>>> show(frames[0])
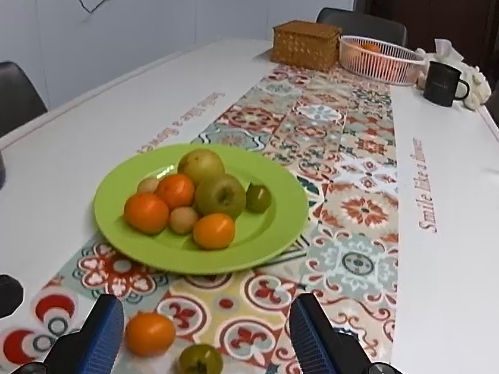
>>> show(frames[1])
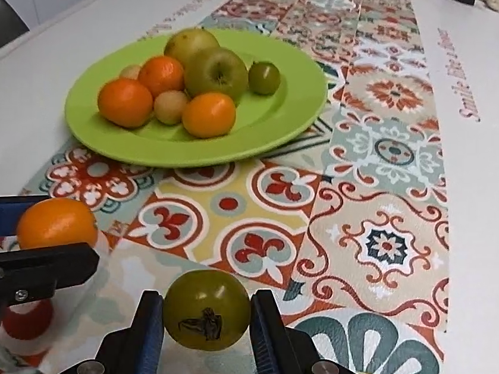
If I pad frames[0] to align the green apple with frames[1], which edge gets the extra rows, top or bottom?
bottom
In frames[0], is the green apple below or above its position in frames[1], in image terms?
below
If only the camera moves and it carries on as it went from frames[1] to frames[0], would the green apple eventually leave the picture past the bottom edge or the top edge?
the bottom edge
